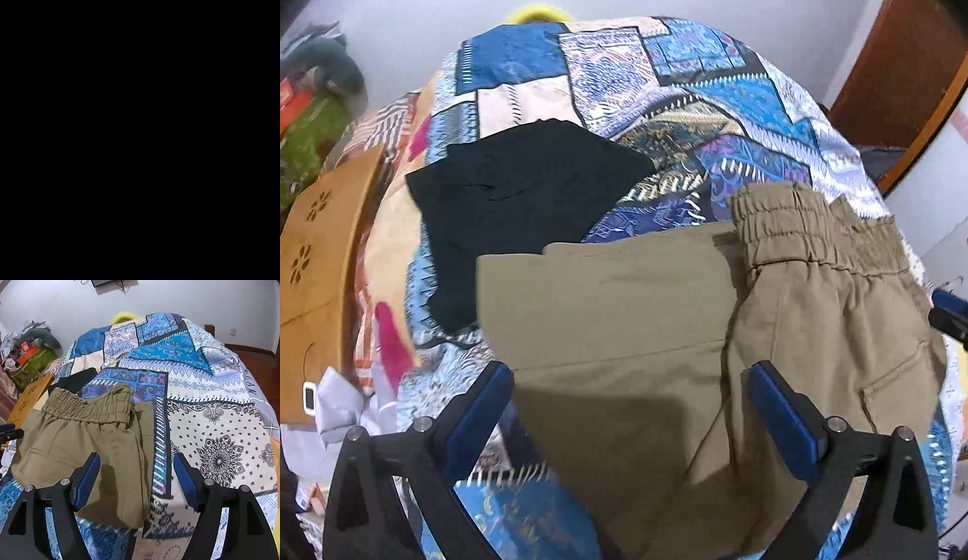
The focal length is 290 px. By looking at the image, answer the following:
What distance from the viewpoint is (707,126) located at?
0.273 metres

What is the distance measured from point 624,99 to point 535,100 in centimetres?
14.8

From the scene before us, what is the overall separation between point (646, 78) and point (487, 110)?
296mm

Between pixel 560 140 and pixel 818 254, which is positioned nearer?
pixel 818 254

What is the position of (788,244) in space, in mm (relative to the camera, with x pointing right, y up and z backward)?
(86, 19, -130)

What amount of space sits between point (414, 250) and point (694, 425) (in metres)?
0.310

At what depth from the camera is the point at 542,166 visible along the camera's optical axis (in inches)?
12.65

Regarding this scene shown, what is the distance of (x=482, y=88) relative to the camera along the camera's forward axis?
1.189ft

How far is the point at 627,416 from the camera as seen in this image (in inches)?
4.44

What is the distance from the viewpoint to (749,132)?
0.856ft

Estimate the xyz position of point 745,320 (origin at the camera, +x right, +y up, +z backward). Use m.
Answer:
(0.056, -0.019, -0.123)

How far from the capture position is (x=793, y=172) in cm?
28.4

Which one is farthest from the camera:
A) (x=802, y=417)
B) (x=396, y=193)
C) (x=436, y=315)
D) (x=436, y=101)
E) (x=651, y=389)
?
(x=436, y=101)

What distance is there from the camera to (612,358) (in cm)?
12.6

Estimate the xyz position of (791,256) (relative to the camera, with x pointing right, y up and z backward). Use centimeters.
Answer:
(8.5, 1.2, -12.7)

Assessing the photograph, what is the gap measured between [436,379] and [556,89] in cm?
46.4

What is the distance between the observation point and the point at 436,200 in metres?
0.284

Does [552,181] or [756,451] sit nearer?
[756,451]

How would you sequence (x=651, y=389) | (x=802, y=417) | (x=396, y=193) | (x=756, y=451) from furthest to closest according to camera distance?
1. (x=396, y=193)
2. (x=651, y=389)
3. (x=756, y=451)
4. (x=802, y=417)

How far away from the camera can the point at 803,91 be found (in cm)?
40.1

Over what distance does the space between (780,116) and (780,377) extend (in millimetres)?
533

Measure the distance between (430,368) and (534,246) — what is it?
15.5cm
